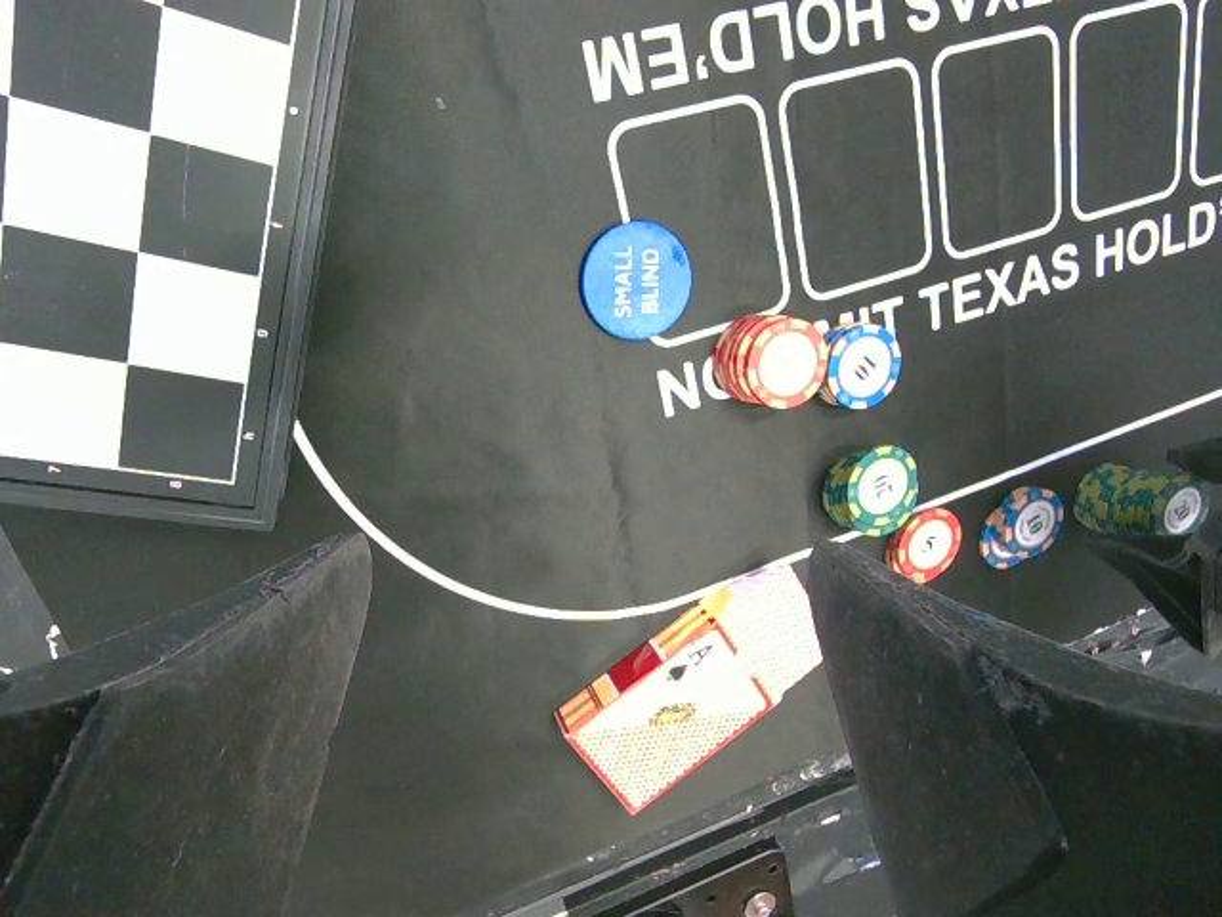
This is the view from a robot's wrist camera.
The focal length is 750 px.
> Give your best guess for how wide the blue-white chip at pixel (638, 266) is. Give it in millimeters.
49 mm.
> Could you estimate how far the blue-white chip at pixel (638, 266) is from the camera (millimeters)?
314 mm.
> Need depth of the red-backed card deck from the camera. Give it in millimeters.
362 mm.
